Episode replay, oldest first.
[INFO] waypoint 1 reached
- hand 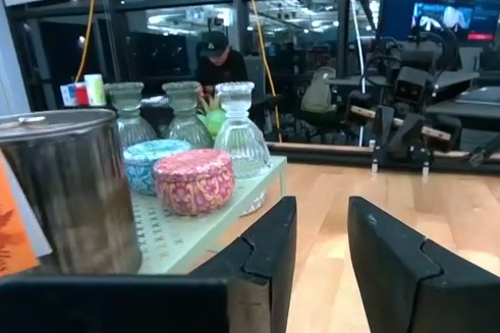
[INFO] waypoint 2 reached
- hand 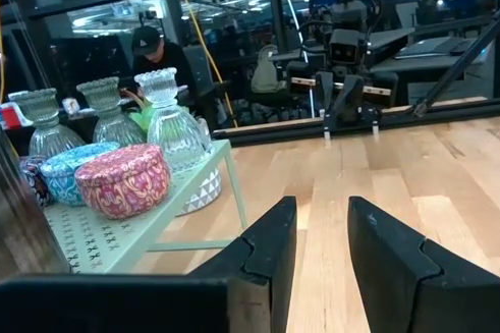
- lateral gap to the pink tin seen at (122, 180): left: 12.7cm
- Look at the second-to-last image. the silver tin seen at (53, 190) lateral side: left
